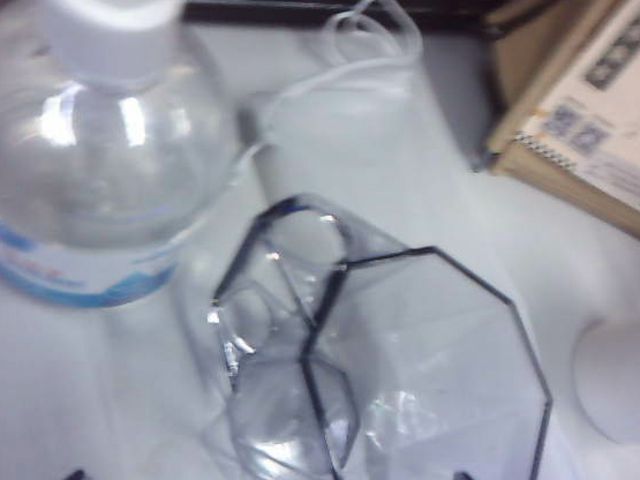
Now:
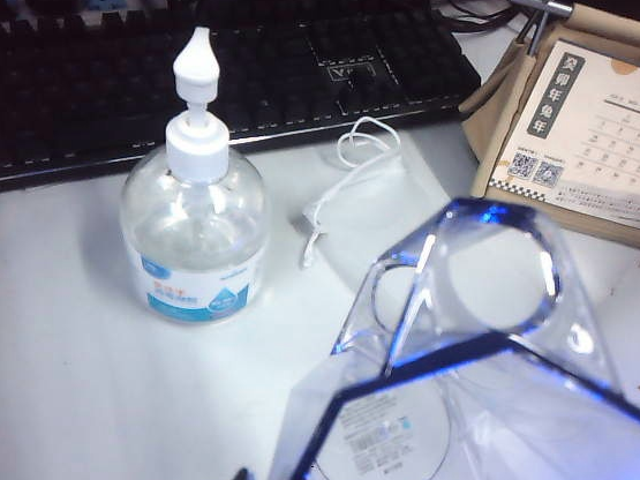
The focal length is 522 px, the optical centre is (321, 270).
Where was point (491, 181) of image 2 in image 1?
[519, 134]
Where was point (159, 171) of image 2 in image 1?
[23, 41]
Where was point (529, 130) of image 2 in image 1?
[589, 76]
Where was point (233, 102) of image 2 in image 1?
out of view
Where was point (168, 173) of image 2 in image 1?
[43, 51]
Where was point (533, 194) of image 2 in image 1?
[563, 160]
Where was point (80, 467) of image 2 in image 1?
out of view
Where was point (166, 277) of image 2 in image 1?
[27, 249]
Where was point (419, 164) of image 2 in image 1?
[421, 88]
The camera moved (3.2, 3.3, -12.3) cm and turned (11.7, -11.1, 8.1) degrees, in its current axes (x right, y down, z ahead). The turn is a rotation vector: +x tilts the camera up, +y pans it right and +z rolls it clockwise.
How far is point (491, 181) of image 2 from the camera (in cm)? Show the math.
Same point in image 1: (519, 134)
Lens distortion: small
With the camera's turn undone = (519, 134) rotated by (-11.7, 11.1, -8.1) degrees = (619, 201)
Parallax in x = 619 − 491 = 128 px
Pixels from centre = 619 − 321 = 298 px
Depth = (focal length × move right − pixels from centre × move ahead) / parallax = (522 × 3.2 − 298 × (-12.3)) / 128 = (1670.4 − (-3665.4)) / 128 = 5335.8 / 128 = 41.7 cm
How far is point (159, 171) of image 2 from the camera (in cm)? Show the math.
Same point in image 1: (23, 41)
Lens distortion: small
With the camera's turn undone = (23, 41) rotated by (-11.7, 11.1, -8.1) degrees = (139, 203)
Parallax in y = 203 − 171 = 32 px
Pixels from centre = 203 − 270 = -67 px
Depth = (focal length × move down − pixels from centre × move ahead) / parallax = (522 × 3.3 − (-67) × (-12.3)) / 32 = (1722.6 − 824.1) / 32 = 898.5 / 32 = 28.1 cm
